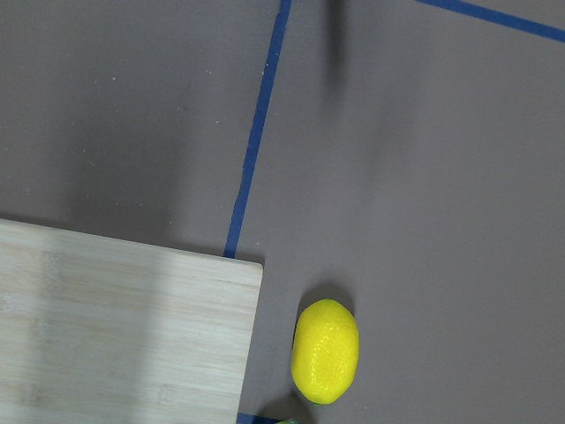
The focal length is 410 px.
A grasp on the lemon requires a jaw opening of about 53 mm.
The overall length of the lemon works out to 82 mm.
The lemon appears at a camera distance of 326 mm.
